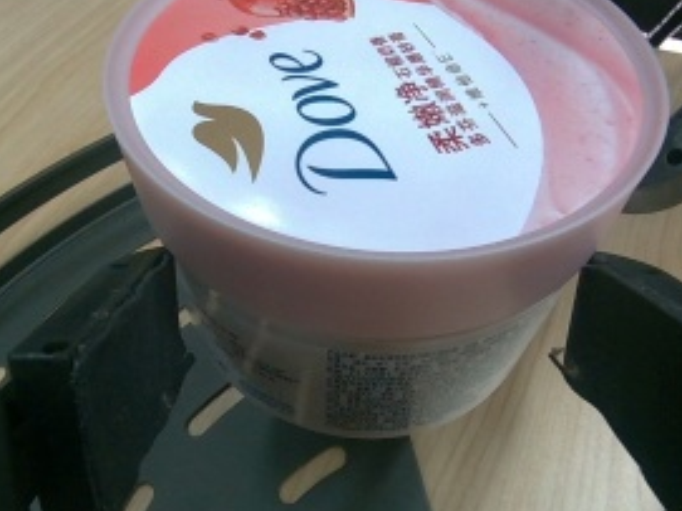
Input: At what distance from the camera does the spot at [373, 205] appear? Answer in cm. Answer in JSON.
Output: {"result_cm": 6.8}
Input: What's the distance from my viewpoint to the spot at [426, 325]? Answer in cm. Answer in JSON.
Output: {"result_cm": 7.3}
Input: What's the 3D distance the spot at [280, 298] to the spot at [117, 371]? Answer in cm. Answer in JSON.
Output: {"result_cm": 2.5}
Input: Please report the distance between the lens and the spot at [250, 308]. Answer in cm. Answer in JSON.
Output: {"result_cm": 7.8}
